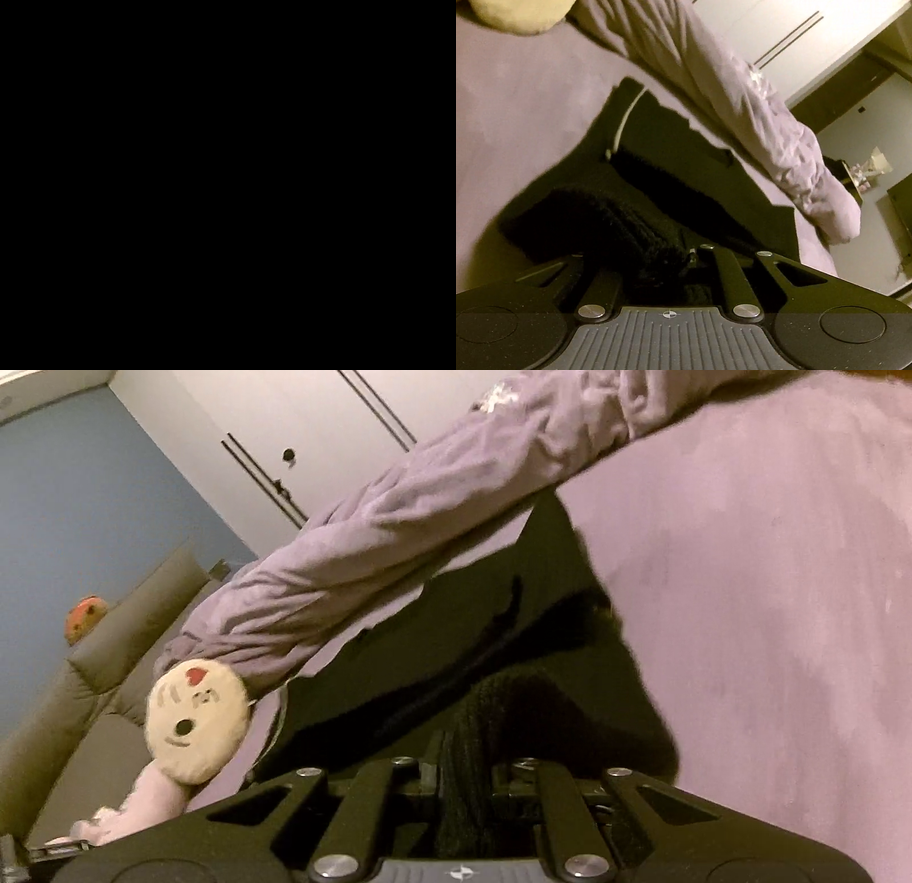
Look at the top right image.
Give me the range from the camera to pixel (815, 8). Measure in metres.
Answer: Roughly 1.631 m.
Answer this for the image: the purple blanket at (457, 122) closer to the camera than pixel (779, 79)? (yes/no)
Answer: Yes.
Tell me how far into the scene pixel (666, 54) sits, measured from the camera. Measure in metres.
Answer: Roughly 0.604 m.
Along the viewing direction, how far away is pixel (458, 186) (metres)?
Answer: Roughly 0.180 m.
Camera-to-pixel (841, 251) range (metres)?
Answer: Roughly 2.145 m.
